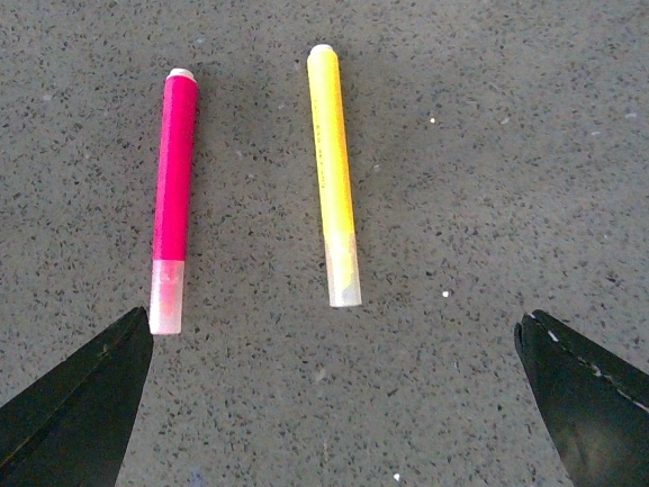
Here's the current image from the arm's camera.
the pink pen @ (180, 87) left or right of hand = left
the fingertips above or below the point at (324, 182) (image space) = below
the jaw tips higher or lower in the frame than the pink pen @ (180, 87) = lower
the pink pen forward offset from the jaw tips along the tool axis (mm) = 147
